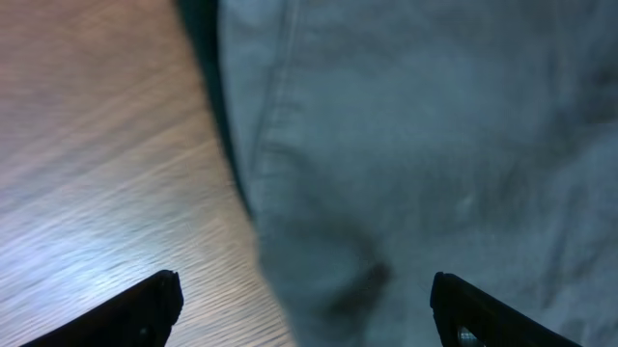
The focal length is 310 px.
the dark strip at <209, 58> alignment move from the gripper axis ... left by 4.5 cm, up by 6.0 cm
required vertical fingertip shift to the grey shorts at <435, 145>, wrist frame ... up by 2.7 cm
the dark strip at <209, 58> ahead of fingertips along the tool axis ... 7.9 cm
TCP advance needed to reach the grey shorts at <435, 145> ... 5.5 cm
